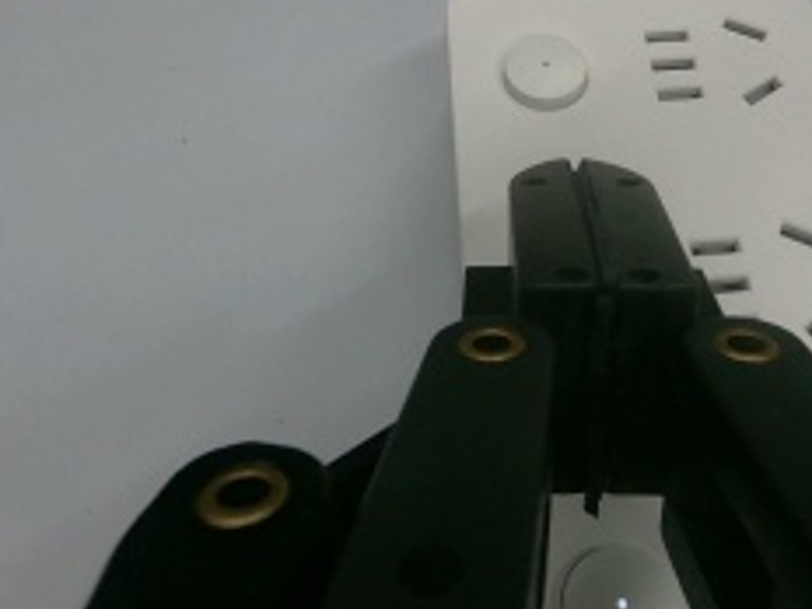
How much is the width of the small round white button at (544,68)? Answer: A gripper closing on the small round white button at (544,68) needs an opening of about 14 millimeters.
